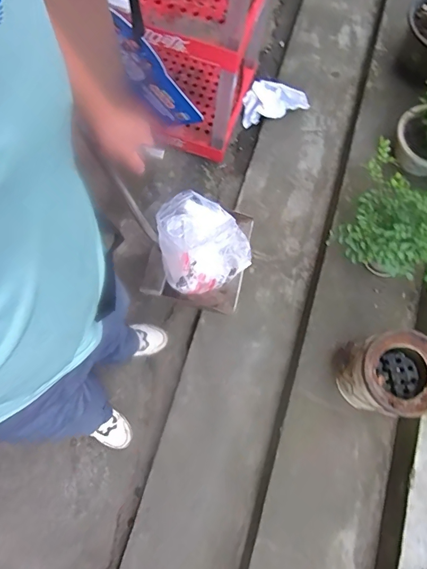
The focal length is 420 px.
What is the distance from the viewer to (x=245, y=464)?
1.21 metres

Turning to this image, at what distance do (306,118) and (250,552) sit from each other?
4.516ft

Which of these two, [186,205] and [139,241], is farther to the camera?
[139,241]

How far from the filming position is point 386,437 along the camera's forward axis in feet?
3.60

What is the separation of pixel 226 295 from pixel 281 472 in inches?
19.20

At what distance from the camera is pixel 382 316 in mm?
1205

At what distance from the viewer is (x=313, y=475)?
44.16 inches

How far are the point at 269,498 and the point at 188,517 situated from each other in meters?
0.24

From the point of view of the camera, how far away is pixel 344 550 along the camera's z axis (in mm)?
1047

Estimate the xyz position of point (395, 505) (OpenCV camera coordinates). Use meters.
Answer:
(0.422, 0.510, 0.995)

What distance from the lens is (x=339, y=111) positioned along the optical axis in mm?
1571

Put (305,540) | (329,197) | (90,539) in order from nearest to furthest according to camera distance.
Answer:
(305,540), (90,539), (329,197)

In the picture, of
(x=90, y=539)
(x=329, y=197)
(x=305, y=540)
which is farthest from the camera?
(x=329, y=197)

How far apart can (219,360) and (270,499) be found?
1.317 ft

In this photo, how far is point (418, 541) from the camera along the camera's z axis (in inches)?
36.91

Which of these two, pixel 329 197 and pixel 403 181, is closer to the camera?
pixel 403 181

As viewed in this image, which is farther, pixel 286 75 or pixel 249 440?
pixel 286 75

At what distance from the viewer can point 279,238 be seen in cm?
139.5

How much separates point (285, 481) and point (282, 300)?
1.709ft

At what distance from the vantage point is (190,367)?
131.0 cm

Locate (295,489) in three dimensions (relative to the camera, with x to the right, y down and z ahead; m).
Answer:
(0.213, 0.534, 1.116)

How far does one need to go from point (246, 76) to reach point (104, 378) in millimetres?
1142

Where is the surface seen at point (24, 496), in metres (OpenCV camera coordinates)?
(-0.537, 0.601, 1.210)
